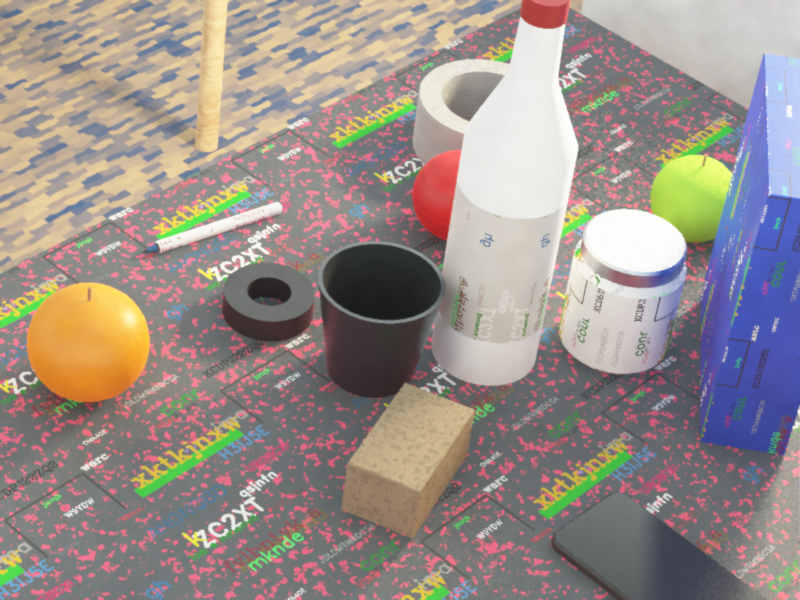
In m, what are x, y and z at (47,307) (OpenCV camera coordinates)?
(-0.234, 0.005, 1.435)

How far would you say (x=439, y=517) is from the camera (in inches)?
55.90

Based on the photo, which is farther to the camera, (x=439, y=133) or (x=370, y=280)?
(x=439, y=133)

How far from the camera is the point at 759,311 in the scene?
1.43m

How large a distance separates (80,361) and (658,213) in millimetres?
485

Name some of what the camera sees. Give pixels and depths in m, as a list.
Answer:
- cup (378,295): 1.526 m
- box (407,460): 1.394 m

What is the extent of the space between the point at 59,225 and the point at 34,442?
117.5 cm

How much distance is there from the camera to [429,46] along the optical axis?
2.97 metres

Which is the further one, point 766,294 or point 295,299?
point 295,299

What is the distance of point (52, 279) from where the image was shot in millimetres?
1561

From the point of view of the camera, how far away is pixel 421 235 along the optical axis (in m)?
1.65

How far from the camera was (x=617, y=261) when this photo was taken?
149.4 cm

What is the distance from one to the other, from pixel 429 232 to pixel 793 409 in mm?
329

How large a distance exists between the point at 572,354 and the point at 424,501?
0.689 ft

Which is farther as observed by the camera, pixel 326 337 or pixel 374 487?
pixel 326 337

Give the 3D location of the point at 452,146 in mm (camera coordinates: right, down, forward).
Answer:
(41, -120, 1687)

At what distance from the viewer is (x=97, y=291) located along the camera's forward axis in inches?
56.78

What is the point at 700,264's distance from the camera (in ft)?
5.44
